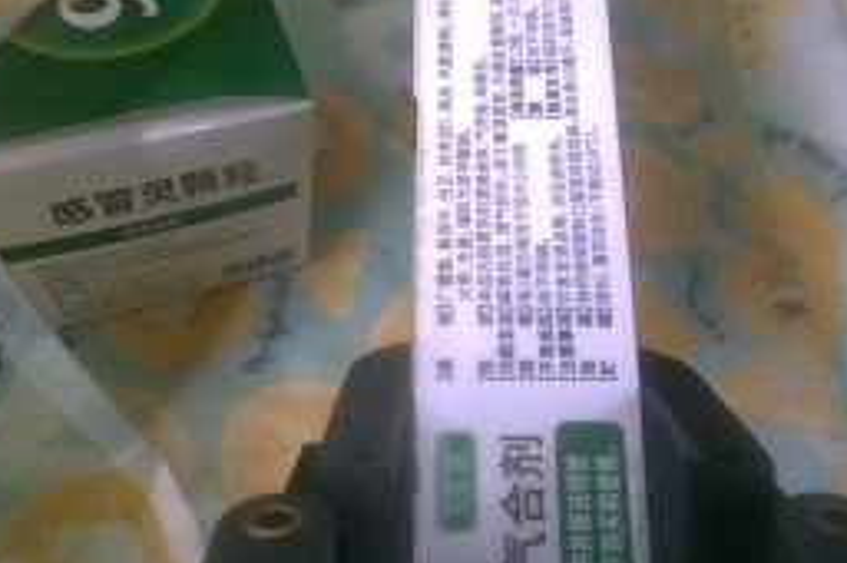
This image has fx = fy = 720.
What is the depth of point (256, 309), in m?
0.218
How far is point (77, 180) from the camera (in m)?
0.153
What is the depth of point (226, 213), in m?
0.185
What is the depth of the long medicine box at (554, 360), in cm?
8.1
